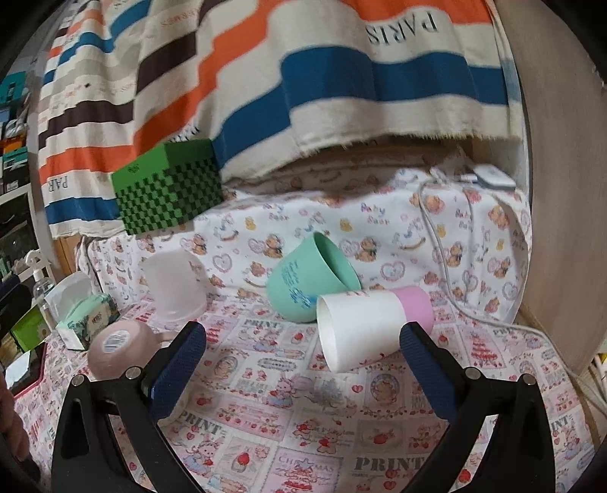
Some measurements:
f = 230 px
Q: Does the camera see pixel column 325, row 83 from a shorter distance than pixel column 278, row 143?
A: Yes
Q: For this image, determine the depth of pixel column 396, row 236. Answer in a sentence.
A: It's 28.9 cm away.
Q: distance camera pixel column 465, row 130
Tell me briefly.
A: Depth: 20.9 cm.
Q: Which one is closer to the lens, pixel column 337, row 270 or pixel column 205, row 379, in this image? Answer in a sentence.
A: Pixel column 205, row 379 is in front.
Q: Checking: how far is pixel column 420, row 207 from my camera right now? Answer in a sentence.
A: That's 27.0 cm.
